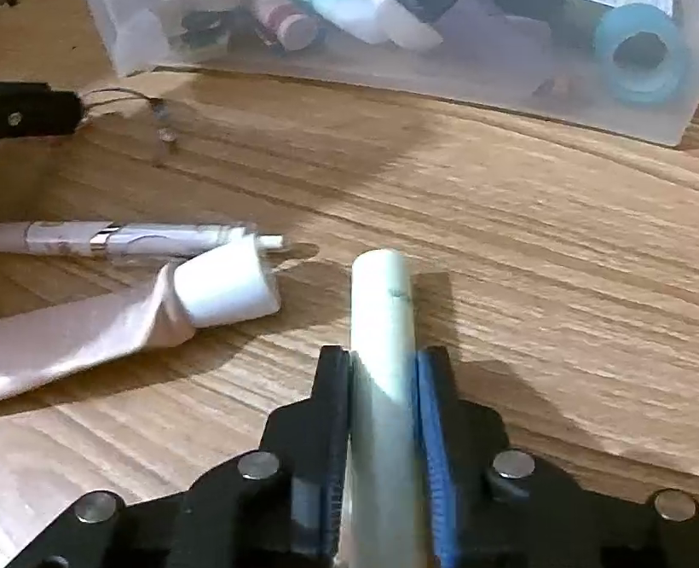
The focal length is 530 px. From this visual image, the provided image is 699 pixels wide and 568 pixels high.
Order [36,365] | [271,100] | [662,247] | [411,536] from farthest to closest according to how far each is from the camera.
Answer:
[271,100], [662,247], [36,365], [411,536]

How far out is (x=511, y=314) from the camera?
0.14 m

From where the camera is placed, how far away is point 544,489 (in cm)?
7.2

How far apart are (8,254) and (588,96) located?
0.22 metres

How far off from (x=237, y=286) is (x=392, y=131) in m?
0.09

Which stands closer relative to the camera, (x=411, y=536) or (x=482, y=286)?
(x=411, y=536)

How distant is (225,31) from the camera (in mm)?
192

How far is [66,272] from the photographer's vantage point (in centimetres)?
16.1

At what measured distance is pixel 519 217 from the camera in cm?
15.9

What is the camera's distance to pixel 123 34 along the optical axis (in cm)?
20.6

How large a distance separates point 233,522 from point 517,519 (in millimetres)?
41

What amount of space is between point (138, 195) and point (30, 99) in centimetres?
6.3

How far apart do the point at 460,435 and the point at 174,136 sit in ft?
0.53

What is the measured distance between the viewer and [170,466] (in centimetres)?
12.4

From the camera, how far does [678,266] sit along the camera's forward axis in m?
0.14

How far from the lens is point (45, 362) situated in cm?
12.8

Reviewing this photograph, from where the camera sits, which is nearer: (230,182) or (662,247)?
(662,247)

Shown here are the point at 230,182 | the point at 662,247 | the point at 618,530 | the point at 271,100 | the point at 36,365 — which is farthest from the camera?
the point at 271,100

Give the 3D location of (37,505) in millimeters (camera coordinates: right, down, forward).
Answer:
(-86, 63, 117)

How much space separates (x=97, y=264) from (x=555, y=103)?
0.560ft

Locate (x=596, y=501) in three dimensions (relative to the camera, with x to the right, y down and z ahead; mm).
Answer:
(39, 36, 74)

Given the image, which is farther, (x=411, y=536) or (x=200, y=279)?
(x=200, y=279)

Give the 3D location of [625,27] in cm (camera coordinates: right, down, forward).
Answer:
(8.8, -8.1, 13.7)
